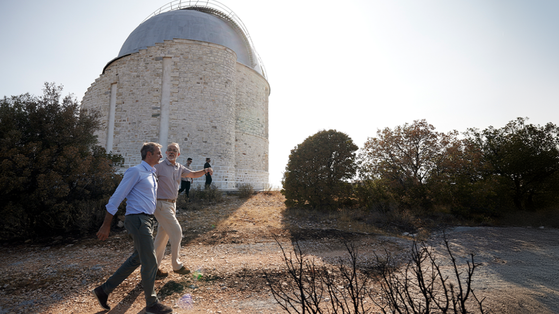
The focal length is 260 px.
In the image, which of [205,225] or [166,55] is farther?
[166,55]

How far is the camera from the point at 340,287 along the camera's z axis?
3625mm

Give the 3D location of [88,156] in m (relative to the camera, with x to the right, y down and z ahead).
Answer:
(-5.07, -0.02, 6.90)

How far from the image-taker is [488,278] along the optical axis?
3.54 m

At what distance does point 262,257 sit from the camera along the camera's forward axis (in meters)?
4.89

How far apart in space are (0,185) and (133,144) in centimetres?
788

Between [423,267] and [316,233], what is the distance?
113 inches

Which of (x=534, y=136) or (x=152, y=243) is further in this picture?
(x=534, y=136)

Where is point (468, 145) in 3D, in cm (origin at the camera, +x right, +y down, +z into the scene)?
(631, -39, 867)

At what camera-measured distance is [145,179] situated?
3.09m

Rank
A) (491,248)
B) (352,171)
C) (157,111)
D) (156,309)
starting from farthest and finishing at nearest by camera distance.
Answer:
(157,111), (352,171), (491,248), (156,309)

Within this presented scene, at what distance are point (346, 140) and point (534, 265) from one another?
5.80m

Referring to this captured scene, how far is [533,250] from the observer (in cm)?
513

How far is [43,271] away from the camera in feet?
14.1

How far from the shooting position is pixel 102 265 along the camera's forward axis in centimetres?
452

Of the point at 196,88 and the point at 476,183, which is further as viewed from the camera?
the point at 196,88

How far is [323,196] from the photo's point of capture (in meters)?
8.80

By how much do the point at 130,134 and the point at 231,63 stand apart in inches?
260

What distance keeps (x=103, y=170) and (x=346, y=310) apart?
7143 mm

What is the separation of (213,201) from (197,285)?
7.00m

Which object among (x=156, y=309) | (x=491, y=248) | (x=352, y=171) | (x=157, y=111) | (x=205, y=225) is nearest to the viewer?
(x=156, y=309)

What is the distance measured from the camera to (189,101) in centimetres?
1351

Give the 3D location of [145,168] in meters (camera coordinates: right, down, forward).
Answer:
(-1.65, 0.14, 3.21)
